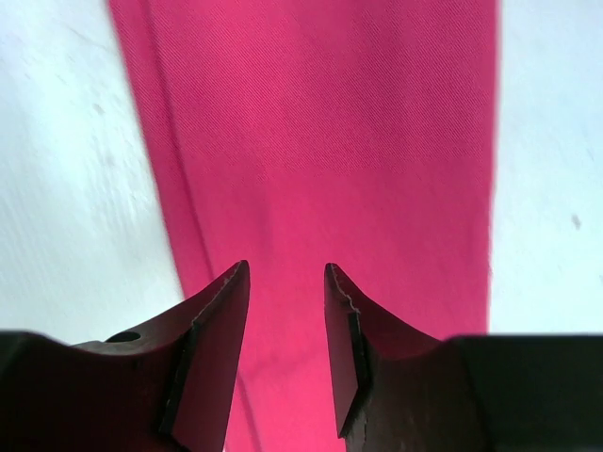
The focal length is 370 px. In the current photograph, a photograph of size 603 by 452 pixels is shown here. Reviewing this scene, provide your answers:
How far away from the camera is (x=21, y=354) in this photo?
3.3 centimetres

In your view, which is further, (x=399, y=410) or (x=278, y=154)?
(x=278, y=154)

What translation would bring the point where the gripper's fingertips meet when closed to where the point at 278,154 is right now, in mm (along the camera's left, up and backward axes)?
(9, 66, -87)

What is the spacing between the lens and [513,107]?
263 mm

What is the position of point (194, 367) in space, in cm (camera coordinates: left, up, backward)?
(2.2, -2.7, -7.4)

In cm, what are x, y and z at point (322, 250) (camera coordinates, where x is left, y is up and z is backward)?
(-1.5, -1.3, -26.2)

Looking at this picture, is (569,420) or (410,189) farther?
(410,189)

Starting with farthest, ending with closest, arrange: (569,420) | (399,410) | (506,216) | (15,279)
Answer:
(506,216)
(15,279)
(399,410)
(569,420)

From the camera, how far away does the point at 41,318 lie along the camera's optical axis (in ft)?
0.800

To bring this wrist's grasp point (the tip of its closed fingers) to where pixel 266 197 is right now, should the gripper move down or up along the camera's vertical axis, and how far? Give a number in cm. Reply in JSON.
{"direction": "up", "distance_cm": 3.9}

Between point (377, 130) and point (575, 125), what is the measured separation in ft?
0.533

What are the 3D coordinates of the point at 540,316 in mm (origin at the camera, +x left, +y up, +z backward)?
(-215, -77, -329)

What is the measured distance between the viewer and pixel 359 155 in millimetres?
246

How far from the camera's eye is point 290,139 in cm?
23.5

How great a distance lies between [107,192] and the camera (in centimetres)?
22.8

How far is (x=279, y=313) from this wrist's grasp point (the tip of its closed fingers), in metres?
0.127

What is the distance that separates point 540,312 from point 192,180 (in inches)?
12.45

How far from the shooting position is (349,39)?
0.225m

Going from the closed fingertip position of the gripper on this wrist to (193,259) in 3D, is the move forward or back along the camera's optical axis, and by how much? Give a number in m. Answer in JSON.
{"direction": "forward", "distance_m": 0.096}

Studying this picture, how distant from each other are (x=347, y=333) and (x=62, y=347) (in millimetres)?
58

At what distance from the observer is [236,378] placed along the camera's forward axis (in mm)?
277

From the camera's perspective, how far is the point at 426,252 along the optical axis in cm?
27.7

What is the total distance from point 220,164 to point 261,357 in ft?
0.475

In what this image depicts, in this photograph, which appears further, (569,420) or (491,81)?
(491,81)

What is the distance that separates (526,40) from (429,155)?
0.103 metres

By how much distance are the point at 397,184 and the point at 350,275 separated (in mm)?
74

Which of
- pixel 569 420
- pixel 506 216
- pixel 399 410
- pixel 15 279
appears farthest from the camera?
pixel 506 216
